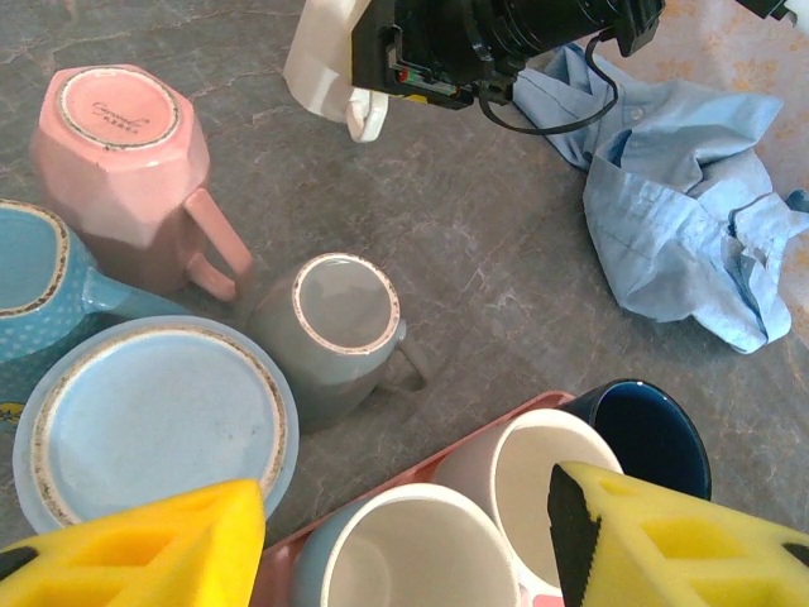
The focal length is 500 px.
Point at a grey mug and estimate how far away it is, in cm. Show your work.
Pixel: (330, 325)
Edge pixels: (278, 364), (399, 308)
Span in the image = √((399 − 278)² + (364 − 308)²) = 133 px
True span ≈ 6.2 cm
Depth = focal length × true span ÷ span in the image = 500 × 6.2 ÷ 133 = 23.3 cm
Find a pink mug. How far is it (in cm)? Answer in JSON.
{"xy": [119, 151], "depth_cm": 20.7}
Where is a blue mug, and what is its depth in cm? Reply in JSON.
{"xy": [54, 291], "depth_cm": 18.1}
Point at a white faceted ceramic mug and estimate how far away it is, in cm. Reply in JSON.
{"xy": [549, 435], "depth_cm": 25.3}
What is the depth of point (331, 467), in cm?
29.6
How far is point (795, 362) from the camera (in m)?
0.540
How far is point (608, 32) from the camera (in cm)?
23.8
